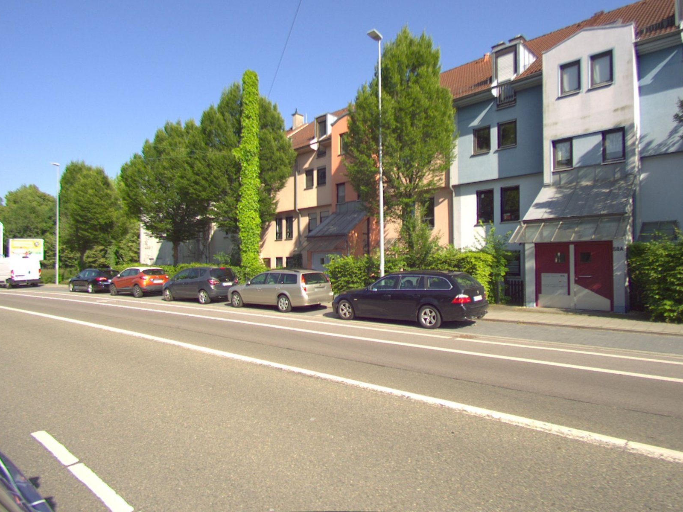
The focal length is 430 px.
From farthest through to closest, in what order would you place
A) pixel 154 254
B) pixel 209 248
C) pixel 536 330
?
pixel 154 254 → pixel 209 248 → pixel 536 330

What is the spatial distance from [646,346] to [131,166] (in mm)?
28091

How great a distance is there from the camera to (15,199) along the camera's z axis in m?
75.8

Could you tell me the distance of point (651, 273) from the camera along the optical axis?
11.1m

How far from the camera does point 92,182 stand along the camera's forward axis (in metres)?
33.2

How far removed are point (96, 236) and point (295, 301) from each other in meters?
25.6

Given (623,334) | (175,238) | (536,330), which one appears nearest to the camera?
(623,334)

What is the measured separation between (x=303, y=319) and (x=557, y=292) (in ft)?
27.9

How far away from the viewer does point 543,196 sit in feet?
51.9

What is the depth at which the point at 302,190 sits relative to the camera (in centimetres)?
2740

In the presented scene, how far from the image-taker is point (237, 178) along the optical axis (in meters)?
23.2

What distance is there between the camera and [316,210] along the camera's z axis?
26.7m

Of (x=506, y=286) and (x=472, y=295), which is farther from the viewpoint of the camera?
(x=506, y=286)

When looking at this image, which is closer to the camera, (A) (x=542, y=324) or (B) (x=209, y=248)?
(A) (x=542, y=324)

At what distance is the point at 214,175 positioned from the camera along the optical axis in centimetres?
2202

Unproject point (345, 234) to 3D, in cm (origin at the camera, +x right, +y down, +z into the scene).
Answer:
(21, -106, 2112)

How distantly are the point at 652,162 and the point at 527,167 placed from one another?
4158 mm

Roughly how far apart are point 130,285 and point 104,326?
1242 cm

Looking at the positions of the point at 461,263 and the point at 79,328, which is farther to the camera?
the point at 461,263

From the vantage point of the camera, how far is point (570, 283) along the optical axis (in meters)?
13.9

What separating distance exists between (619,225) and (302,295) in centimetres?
1007

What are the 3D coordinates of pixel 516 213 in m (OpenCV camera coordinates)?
(7.40, -1.73, 18.04)

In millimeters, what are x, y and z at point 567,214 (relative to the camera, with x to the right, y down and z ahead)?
(7427, -1326, 14044)
